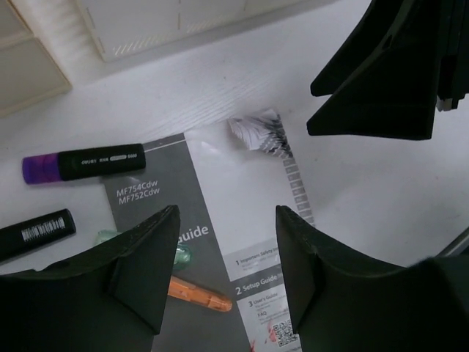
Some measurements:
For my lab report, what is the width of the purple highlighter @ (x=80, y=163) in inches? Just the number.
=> 1.0
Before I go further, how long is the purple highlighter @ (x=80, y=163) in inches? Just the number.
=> 4.2
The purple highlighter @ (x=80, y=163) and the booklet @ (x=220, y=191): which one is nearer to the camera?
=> purple highlighter
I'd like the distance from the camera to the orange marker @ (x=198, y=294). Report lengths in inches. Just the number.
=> 9.8
